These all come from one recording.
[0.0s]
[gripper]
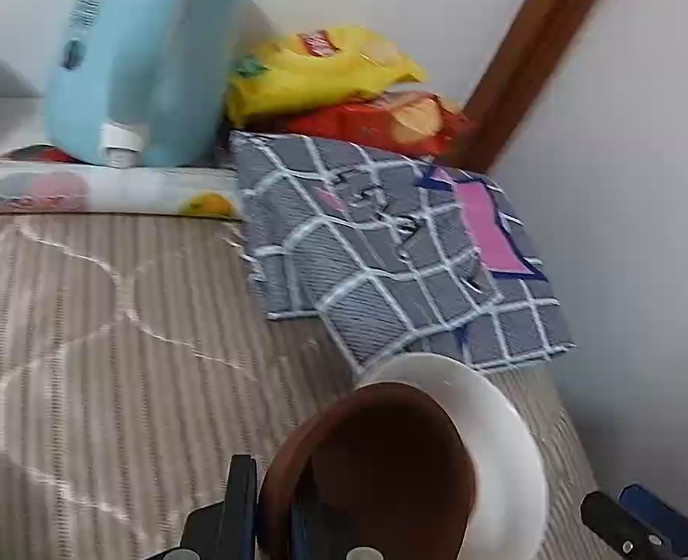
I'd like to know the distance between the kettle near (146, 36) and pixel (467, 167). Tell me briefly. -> Around 503 mm, point to point.
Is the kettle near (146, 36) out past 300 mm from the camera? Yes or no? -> No
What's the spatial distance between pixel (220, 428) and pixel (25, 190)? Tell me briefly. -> Approximately 194 mm.
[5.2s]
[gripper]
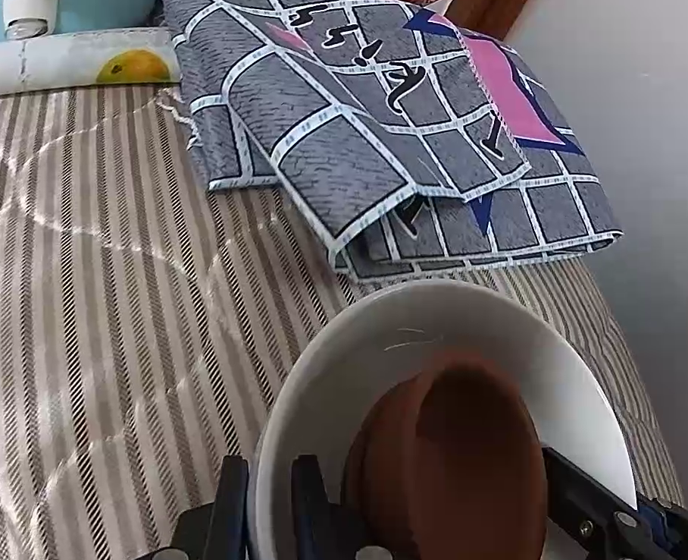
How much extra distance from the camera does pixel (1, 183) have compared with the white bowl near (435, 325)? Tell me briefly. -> By about 26 mm.
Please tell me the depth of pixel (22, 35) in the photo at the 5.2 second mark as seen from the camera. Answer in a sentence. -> It's 179 mm away.
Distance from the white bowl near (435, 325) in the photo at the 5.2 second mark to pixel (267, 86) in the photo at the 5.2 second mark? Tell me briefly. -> About 111 mm.
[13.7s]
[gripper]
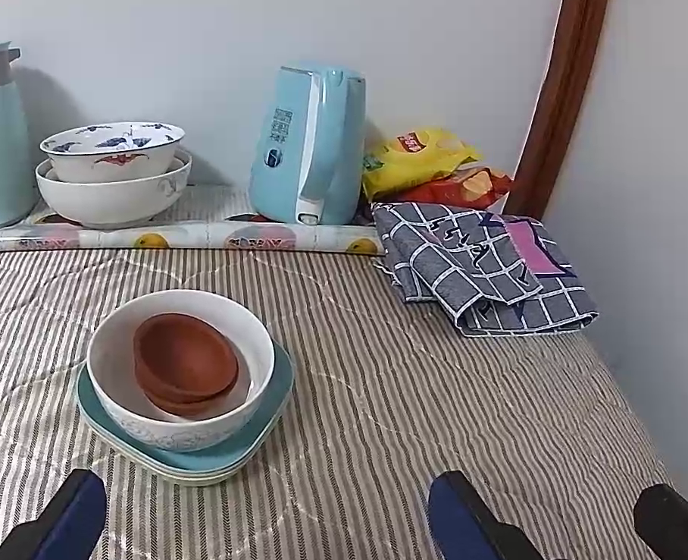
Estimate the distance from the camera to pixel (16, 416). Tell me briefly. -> 279 mm or so.
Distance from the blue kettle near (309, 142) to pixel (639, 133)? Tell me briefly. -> Roughly 499 mm in a straight line.
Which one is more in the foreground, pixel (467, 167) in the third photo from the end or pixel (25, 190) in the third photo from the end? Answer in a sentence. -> Pixel (25, 190) in the third photo from the end is nearer.
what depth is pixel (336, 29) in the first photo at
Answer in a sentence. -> I'd say 408 mm.
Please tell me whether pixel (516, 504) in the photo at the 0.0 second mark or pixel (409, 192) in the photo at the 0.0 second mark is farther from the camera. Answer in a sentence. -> That's pixel (409, 192) in the photo at the 0.0 second mark.
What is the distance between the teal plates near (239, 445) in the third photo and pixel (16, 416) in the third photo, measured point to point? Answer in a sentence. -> It's about 184 mm.
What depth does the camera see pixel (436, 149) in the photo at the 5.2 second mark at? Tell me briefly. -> Depth: 239 mm.
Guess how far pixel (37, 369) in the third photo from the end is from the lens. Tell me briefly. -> Estimated at 193 mm.
